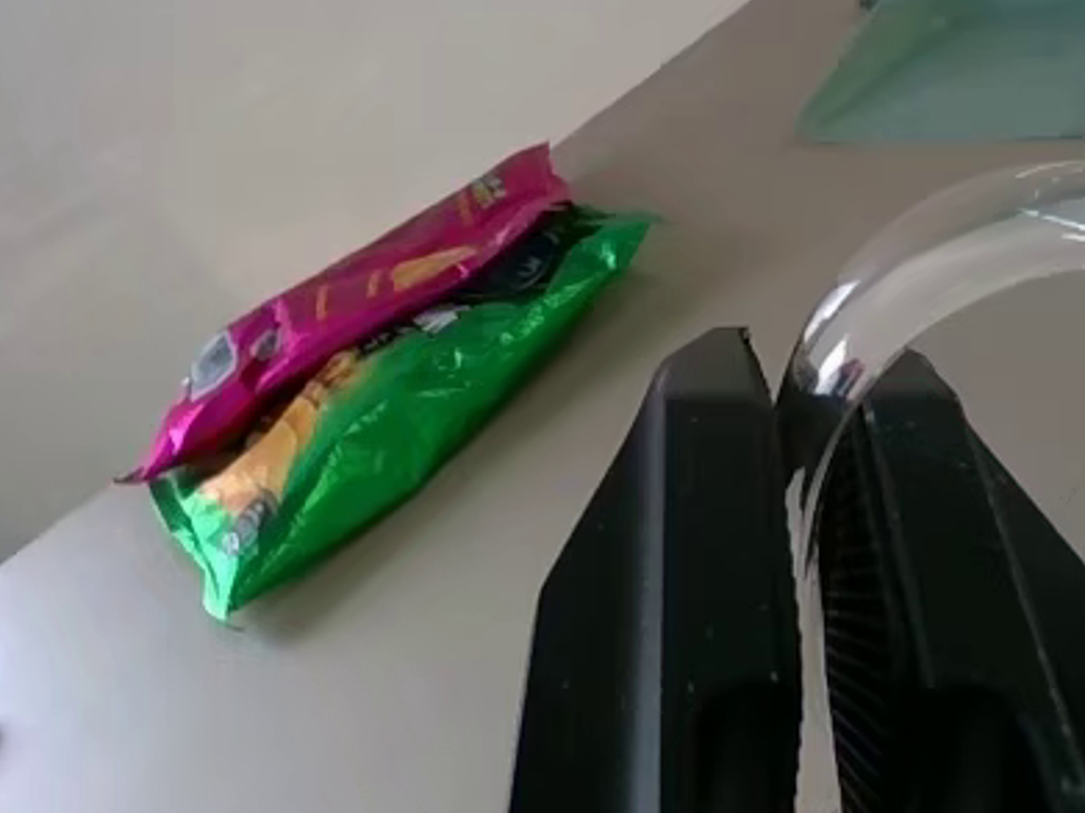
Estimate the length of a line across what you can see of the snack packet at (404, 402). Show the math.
Actual span ≈ 19.8 cm
Endpoints: (189, 554), (643, 235)
Apparent span = √((643 − 189)² + (554 − 235)²) = 555 px
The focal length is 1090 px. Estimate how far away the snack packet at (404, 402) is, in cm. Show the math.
Distance from the camera = focal length × actual span / apparent span = 1090 × 19.8 / 555 = 38.9 cm
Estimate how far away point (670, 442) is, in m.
0.072
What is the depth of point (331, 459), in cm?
36.7
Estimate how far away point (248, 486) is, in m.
0.370
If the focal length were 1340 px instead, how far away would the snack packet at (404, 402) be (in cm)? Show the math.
Distance from the camera = focal length × actual span / apparent span = 1340 × 19.8 / 555 = 47.8 cm
